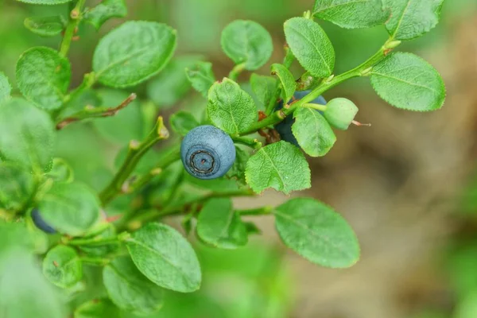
Question: I need the actual distance from the blueberry at pixel <289, 119> to the branch at pixel <95, 112>, not the on-screen one. (Unit: metres) Digits only.
Answer: 0.033

Question: Estimate how far from the lens the thin green stem at pixel <133, 161> is. (Unit: metres) Digits only.
Answer: 0.152

Question: Which one is deeper in the image, the unripe green berry at pixel <340, 113> or the green leaf at pixel <317, 233>?
Answer: green leaf

Question: Can you tell me which is farther away, the branch at pixel <95, 112> or the ripe blue blueberry at pixel <207, 152>?
Answer: branch

Question: What depth would a depth sensor at the camera report for the blueberry at pixel <289, 119>, in metres? Digits only.
Answer: 0.138

